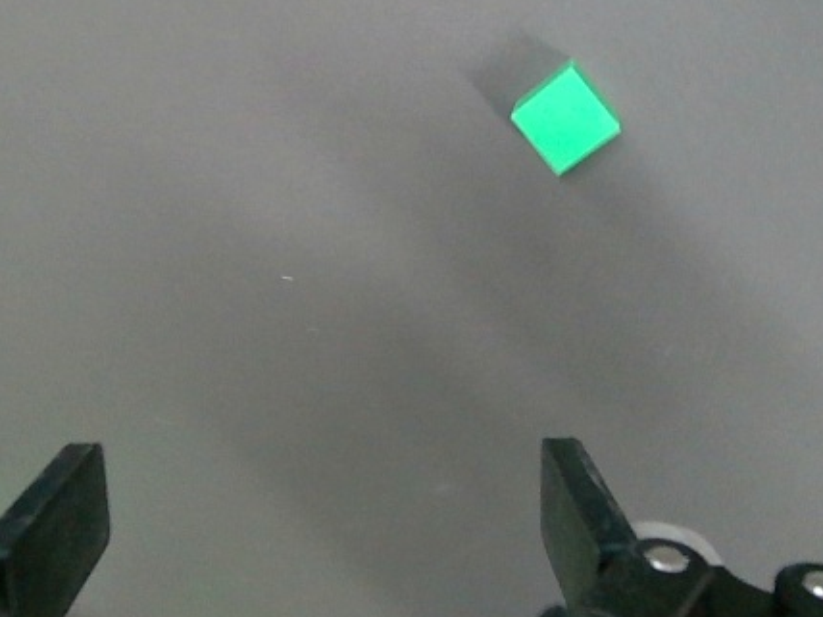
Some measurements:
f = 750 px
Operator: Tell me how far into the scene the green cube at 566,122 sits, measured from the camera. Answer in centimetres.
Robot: Roughly 33.6 centimetres from the viewpoint.
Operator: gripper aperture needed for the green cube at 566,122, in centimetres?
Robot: The green cube at 566,122: about 3.5 centimetres.
